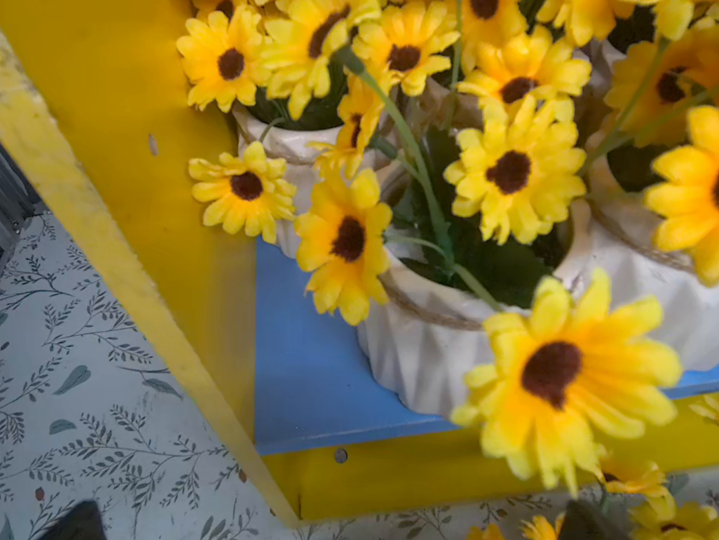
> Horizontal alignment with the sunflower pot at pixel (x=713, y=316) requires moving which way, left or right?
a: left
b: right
b: right
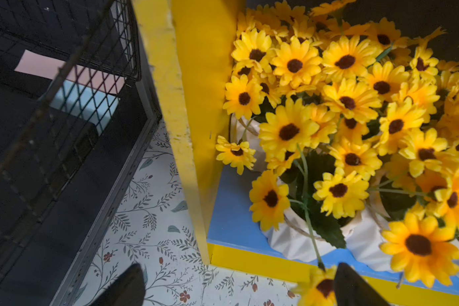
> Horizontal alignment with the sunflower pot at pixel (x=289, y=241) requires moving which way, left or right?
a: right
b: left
a: right
